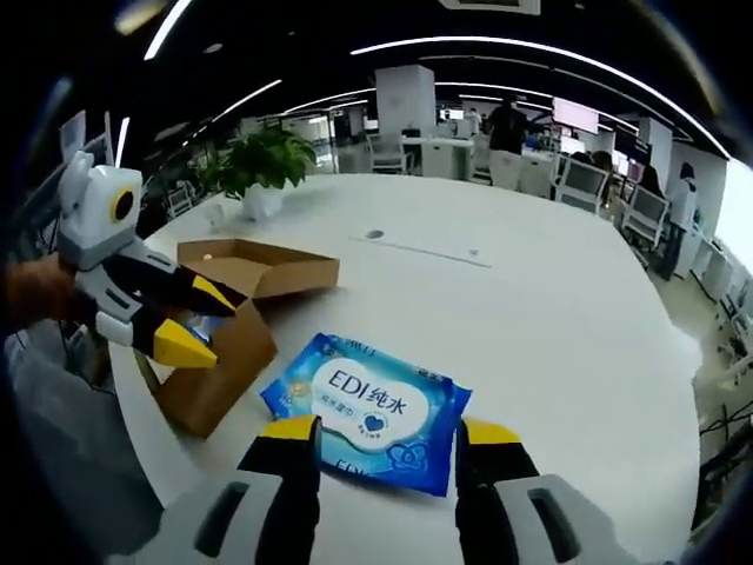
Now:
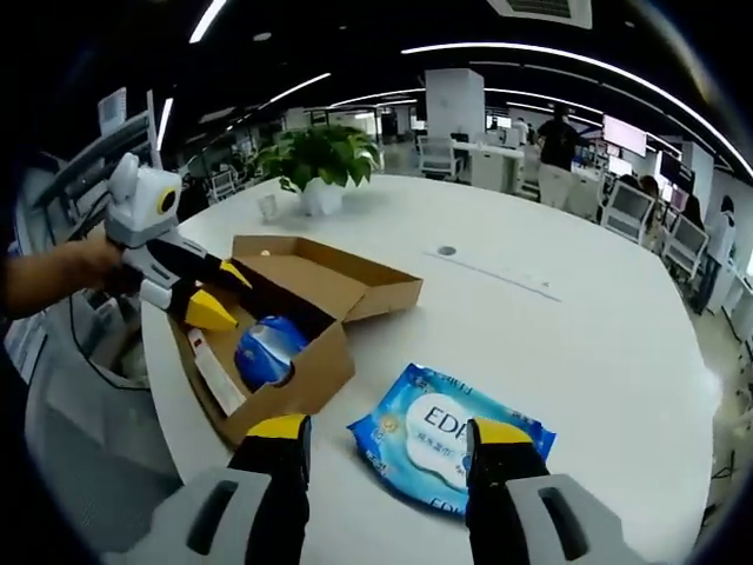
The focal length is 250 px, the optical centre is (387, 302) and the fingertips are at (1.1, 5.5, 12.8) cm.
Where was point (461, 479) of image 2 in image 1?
[365, 440]
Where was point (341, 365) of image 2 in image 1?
[259, 341]
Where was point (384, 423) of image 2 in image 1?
[293, 388]
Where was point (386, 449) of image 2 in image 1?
[295, 412]
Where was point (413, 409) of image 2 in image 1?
[319, 373]
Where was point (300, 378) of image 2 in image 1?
[220, 352]
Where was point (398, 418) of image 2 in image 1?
[306, 383]
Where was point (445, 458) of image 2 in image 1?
[347, 418]
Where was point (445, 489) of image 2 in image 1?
[349, 450]
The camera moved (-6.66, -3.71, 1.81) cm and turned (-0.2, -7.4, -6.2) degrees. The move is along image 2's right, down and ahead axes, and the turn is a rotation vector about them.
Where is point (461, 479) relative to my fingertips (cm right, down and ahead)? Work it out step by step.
Same point in image 1: (365, 440)
Lens distortion: too large to triangulate
Depth by eye ≈ 15.9 cm
Right of the camera ≈ 6.1 cm
Down from the camera ≈ 14.4 cm
Offset = (right, down, depth) − fingertips = (6.1, 14.4, 15.9) − (1.1, 5.5, 12.8) = (5.0, 8.9, 3.1) cm
Between the fingers? no
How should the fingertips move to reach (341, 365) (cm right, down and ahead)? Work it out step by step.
Same point in image 1: (259, 341)
Lens distortion: too large to triangulate
Depth by eye ≈ 25.7 cm
Right of the camera ≈ -4.8 cm
Down from the camera ≈ 6.7 cm
Offset = (right, down, depth) − fingertips = (-4.8, 6.7, 25.7) − (1.1, 5.5, 12.8) = (-5.9, 1.2, 12.9) cm
Between the fingers? no
